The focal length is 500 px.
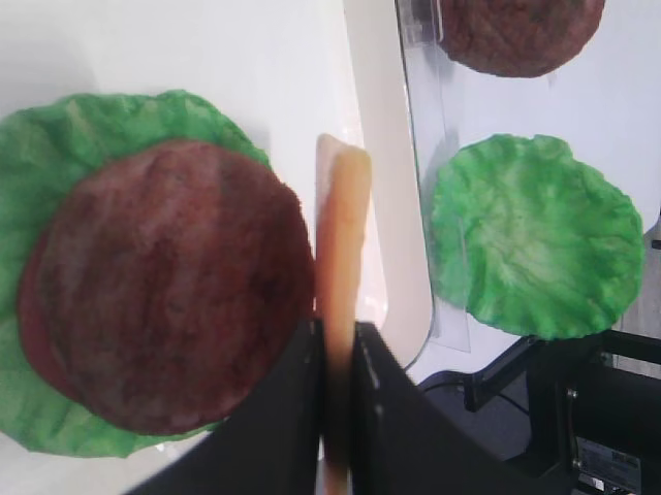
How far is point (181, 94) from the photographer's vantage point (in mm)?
166

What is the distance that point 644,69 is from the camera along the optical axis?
0.503 metres

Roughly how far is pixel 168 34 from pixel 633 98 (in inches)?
18.45

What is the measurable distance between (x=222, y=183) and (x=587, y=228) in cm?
18.9

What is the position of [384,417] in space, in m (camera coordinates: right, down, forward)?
(0.008, 0.029, 0.077)

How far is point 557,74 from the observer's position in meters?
0.390

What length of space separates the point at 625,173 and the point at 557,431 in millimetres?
254

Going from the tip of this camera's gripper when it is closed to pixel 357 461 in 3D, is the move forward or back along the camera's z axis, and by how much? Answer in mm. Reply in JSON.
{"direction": "back", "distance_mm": 29}

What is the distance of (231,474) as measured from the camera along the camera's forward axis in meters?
0.062

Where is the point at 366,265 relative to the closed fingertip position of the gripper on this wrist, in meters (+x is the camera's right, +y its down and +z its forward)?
(0.017, -0.006, 0.146)

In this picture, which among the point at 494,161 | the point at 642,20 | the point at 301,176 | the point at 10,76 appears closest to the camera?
the point at 10,76

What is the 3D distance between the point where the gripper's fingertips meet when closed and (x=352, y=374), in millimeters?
23

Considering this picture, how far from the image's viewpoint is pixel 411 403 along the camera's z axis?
8.1cm

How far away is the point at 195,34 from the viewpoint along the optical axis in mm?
193

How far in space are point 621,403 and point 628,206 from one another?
0.247 metres

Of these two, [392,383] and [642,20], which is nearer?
[392,383]

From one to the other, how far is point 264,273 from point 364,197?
3.37 inches

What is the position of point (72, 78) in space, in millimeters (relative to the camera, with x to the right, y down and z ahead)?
(-85, -48, 167)

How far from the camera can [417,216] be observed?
10.05 inches

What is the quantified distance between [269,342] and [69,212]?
0.248 feet

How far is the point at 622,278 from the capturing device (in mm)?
250

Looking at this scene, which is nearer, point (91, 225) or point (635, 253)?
point (91, 225)

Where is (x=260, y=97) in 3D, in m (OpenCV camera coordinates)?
(-0.030, -0.054, 0.214)

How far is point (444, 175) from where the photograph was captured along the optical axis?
0.289 meters

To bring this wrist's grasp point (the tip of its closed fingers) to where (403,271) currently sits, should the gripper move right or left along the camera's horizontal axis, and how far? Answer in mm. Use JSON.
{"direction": "right", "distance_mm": 37}

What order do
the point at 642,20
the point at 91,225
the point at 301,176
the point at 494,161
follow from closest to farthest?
the point at 91,225, the point at 301,176, the point at 494,161, the point at 642,20

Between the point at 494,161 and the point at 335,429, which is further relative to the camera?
the point at 494,161
